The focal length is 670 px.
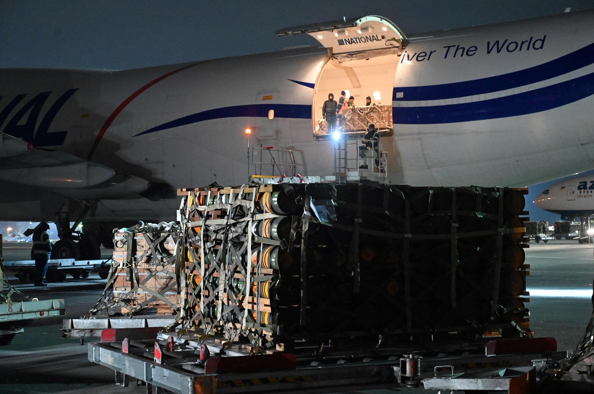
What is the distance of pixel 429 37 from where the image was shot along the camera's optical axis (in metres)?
14.8

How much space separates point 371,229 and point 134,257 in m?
4.79

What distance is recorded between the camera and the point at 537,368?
4.94 m

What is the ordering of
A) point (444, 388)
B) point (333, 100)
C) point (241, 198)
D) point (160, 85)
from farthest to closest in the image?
point (160, 85)
point (333, 100)
point (241, 198)
point (444, 388)

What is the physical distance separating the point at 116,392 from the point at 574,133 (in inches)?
401

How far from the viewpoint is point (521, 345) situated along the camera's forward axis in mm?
5609

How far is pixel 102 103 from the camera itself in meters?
19.3

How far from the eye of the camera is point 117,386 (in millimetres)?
7051

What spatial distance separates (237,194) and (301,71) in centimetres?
1050

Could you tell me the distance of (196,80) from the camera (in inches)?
693

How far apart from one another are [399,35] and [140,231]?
8.25 meters

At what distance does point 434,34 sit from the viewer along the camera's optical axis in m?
14.9

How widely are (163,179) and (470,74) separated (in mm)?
8689

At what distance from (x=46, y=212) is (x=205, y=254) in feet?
52.3

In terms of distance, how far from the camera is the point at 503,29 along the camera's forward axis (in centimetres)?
1401

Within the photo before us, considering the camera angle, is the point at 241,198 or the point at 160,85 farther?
the point at 160,85

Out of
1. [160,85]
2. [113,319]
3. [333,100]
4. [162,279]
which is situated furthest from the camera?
[160,85]

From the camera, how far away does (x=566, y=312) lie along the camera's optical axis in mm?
12164

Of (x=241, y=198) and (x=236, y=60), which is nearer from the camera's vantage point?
(x=241, y=198)

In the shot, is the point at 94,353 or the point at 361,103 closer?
the point at 94,353

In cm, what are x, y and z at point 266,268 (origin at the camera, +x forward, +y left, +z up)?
(528, 24, -56)

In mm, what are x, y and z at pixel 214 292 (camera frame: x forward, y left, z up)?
(6000, 746, -856)

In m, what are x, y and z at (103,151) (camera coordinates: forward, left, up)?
(19.02, 5.52, 1.28)
